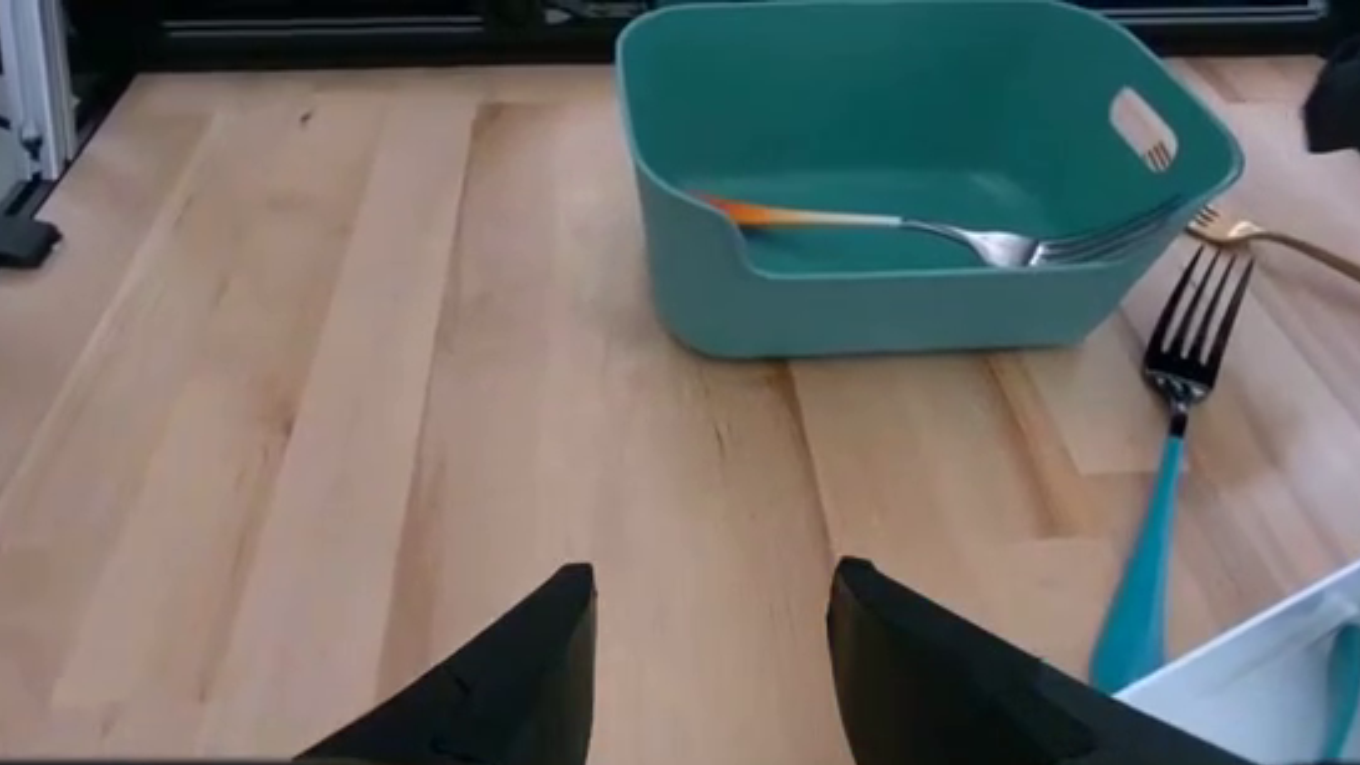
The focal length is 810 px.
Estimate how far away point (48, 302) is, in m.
0.33
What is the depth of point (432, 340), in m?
0.32
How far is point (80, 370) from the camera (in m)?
0.31
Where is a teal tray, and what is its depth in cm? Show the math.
Position in the image: (925, 295)
Edges: (635, 185), (1245, 162)
Apparent span = sqrt((1245 - 635)**2 + (185 - 162)**2) = 610 px
True span ~ 20.6 cm
Depth = focal length * true span / apparent span = 810 * 20.6 / 610 = 27.4 cm
